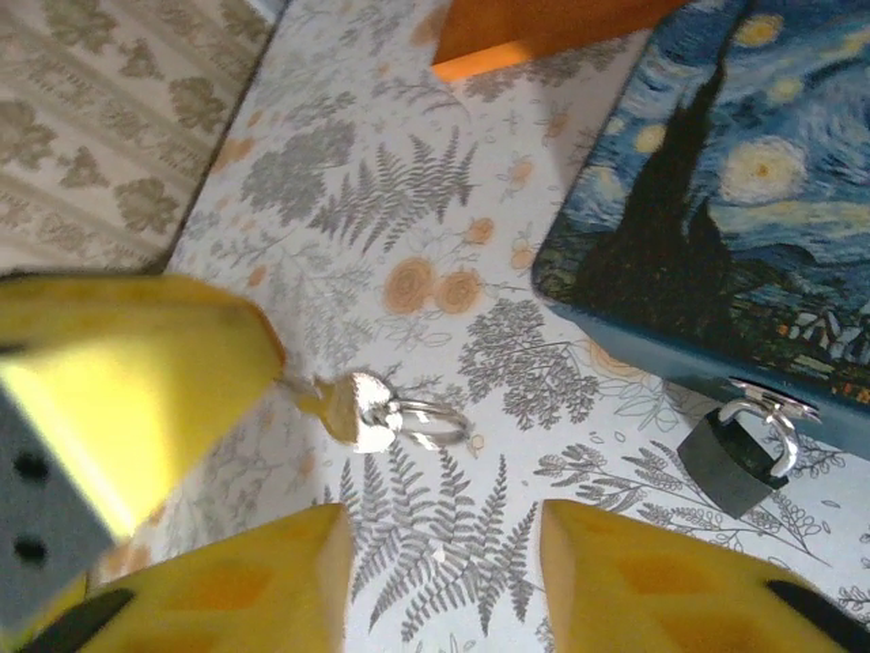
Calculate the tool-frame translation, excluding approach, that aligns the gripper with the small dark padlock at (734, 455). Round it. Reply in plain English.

To center the small dark padlock at (734, 455) on the tool axis, the gripper moves 0.10 m right and 0.04 m down.

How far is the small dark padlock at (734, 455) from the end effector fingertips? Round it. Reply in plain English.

Distance from the claw tips to the small dark padlock at (734, 455) is estimated at 0.13 m.

